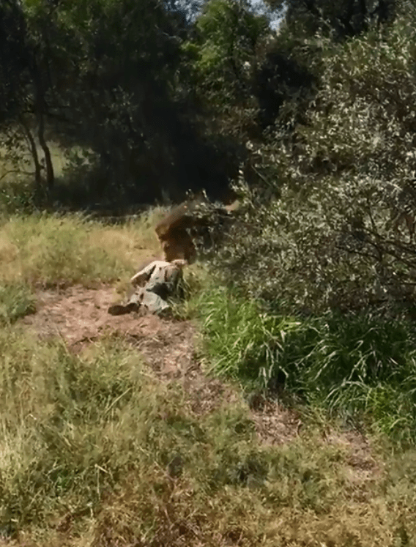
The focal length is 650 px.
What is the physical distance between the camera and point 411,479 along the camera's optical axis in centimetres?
305

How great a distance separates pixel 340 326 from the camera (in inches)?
159

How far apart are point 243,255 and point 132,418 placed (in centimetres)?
147

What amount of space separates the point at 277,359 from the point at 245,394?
0.97ft

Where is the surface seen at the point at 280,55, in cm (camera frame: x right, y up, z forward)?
(114, 340, 1012)

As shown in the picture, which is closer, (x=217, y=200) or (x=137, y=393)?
(x=137, y=393)

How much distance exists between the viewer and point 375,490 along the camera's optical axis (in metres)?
3.04

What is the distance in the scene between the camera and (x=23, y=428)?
332 centimetres

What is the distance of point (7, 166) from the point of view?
36.6ft

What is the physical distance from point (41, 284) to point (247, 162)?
485 cm

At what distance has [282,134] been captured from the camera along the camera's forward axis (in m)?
7.07

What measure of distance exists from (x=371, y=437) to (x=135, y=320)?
82.3 inches

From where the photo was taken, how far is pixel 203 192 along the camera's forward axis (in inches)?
210

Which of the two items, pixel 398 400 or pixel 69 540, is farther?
pixel 398 400

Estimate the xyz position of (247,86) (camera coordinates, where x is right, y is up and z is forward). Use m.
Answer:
(0.64, 3.07, 10.63)

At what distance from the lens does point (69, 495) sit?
2.98 m

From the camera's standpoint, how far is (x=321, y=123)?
4676 millimetres

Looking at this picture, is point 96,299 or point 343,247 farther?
point 96,299

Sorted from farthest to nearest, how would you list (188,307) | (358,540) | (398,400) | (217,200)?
(217,200) → (188,307) → (398,400) → (358,540)

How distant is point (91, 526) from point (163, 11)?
10039 millimetres

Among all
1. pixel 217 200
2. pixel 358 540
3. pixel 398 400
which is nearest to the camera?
pixel 358 540

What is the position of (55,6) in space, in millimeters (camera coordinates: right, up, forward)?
(-2544, 4442, 10820)

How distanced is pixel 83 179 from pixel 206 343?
7.43m
